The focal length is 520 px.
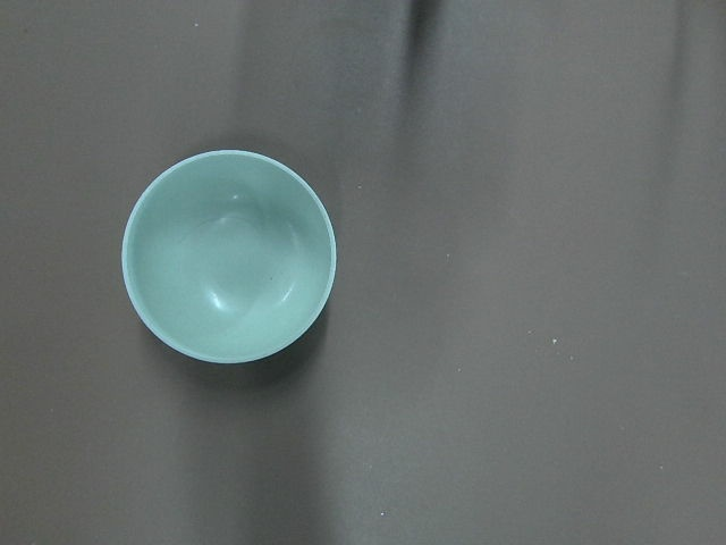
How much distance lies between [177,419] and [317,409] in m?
0.102

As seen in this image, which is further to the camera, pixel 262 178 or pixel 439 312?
pixel 439 312

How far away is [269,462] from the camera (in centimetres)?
38.2

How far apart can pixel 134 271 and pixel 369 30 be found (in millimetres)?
244

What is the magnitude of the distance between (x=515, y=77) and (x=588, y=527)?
338mm

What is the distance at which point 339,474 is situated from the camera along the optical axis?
1.255ft

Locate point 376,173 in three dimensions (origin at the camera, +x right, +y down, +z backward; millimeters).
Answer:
(9, -73, -392)

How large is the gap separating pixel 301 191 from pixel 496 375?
195mm

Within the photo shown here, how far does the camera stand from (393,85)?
394 millimetres

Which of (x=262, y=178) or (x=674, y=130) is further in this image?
(x=674, y=130)

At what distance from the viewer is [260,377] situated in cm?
38.4

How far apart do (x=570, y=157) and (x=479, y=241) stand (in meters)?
0.094

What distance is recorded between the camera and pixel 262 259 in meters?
0.383

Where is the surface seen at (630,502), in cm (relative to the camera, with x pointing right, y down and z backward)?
(19.6, 17.1, -38.6)

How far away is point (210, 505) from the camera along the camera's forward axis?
37.9 centimetres

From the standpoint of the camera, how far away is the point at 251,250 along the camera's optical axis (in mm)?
383

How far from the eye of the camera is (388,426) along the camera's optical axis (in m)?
0.385

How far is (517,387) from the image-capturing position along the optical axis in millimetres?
388

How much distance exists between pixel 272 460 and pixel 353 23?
0.330 metres

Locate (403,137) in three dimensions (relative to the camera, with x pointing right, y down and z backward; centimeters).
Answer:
(2.9, -10.0, -39.3)
